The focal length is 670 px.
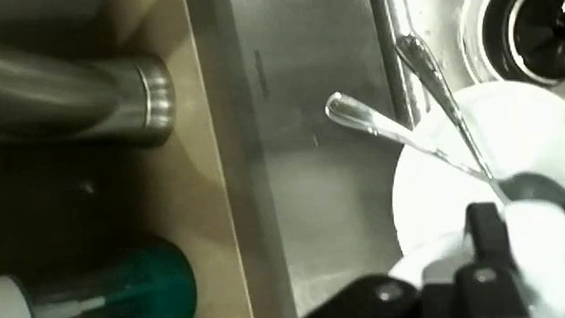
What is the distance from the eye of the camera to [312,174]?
44.6cm

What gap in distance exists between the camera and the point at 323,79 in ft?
1.51

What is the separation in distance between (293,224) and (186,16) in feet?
0.46

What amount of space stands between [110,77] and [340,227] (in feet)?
0.56

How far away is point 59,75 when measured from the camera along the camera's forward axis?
1.335ft

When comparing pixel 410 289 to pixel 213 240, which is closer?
pixel 410 289

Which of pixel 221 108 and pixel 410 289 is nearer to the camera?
pixel 410 289

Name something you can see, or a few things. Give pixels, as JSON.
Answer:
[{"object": "drain", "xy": [550, 26]}]

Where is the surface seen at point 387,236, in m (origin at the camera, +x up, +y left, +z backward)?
(-0.056, -0.076, -0.483)

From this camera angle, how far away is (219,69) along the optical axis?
41.9cm

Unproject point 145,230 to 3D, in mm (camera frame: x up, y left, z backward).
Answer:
(-49, 89, -474)

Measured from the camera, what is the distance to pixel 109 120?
1.410ft

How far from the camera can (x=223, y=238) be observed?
41.1cm

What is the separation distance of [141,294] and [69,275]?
0.04 metres

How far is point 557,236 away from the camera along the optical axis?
0.452 feet

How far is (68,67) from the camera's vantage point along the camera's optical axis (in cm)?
41.4

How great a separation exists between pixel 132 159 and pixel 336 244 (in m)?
0.15

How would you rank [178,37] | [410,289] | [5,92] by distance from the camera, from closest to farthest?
[410,289] < [5,92] < [178,37]
